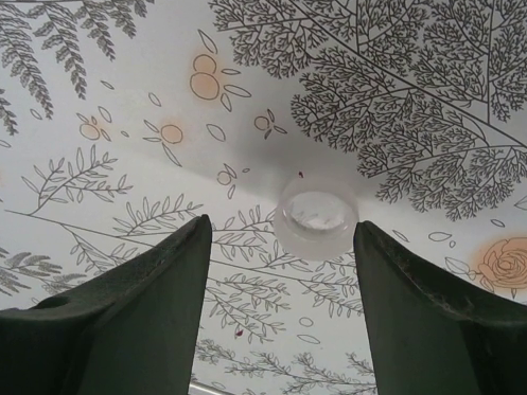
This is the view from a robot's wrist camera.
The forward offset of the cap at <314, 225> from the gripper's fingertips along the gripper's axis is 1.3 cm.
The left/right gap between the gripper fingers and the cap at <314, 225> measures 1.3 cm right.
